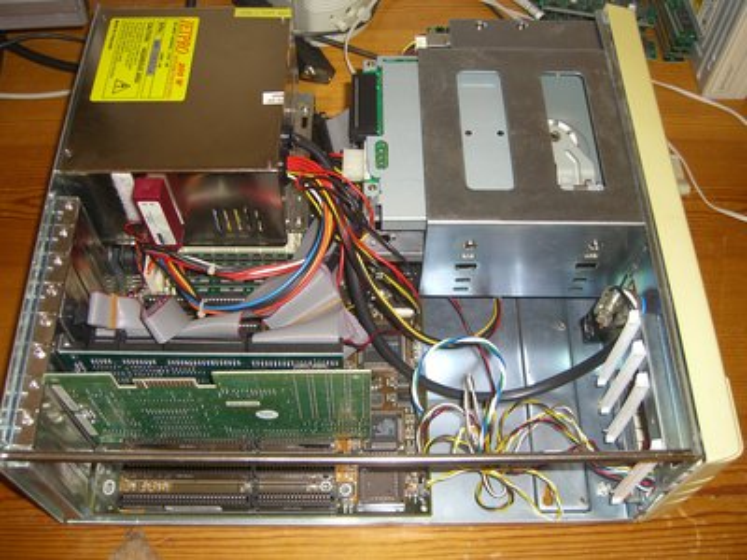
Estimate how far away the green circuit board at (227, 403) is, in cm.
49.9
